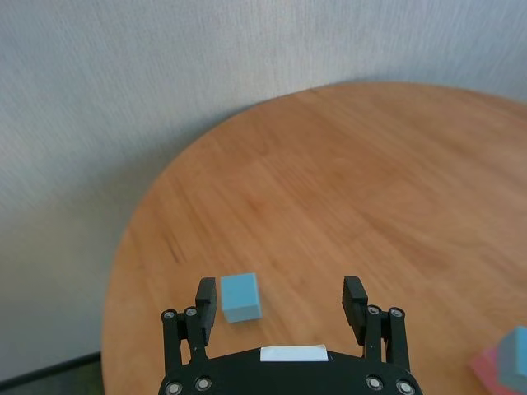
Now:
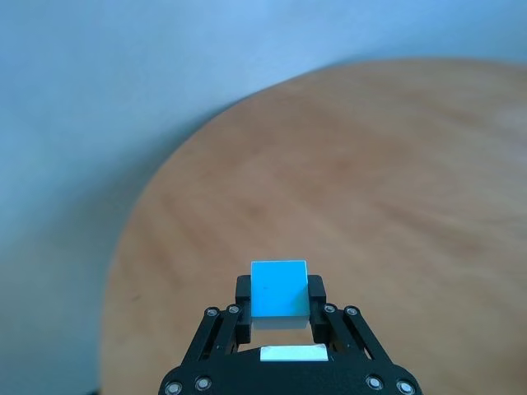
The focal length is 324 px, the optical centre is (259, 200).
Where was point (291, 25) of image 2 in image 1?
[314, 40]
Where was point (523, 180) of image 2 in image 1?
[499, 211]
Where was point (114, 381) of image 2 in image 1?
[115, 334]
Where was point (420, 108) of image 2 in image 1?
[421, 132]
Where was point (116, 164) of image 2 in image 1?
[138, 148]
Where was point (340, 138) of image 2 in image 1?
[343, 151]
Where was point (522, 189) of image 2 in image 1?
[497, 219]
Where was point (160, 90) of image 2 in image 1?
[187, 86]
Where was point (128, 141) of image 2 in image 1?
[152, 129]
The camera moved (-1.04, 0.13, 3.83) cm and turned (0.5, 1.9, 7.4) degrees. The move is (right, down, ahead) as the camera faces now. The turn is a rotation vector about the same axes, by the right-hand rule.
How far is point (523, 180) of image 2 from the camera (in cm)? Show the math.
Match in image 1: (499, 211)
Lens distortion: small
Without the rotation = (499, 211) rotated by (-0.5, -1.9, -7.4) degrees = (482, 184)
Shift in x = 482 - 523 = -41 px
Pixels from centre = 482 - 259 = 223 px
Depth = (focal length * move right - pixels from centre * move ahead) / shift = (324 * (-1.04) - 223 * 3.83) / (-41) = (-336.96 - 854.09) / (-41) = -1191.05 / (-41) = 29.0 cm
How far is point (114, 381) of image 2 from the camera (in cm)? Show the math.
Match in image 1: (115, 334)
Lens distortion: small
Without the rotation = (115, 334) rotated by (-0.5, -1.9, -7.4) degrees = (120, 358)
Shift in y = 358 - 381 = -23 px
Pixels from centre = 358 - 200 = 158 px
Depth = (focal length * move down - pixels from centre * move ahead) / shift = (324 * 0.13 - 158 * 3.83) / (-23) = (42.12 - 605.14) / (-23) = -563.02 / (-23) = 24.5 cm
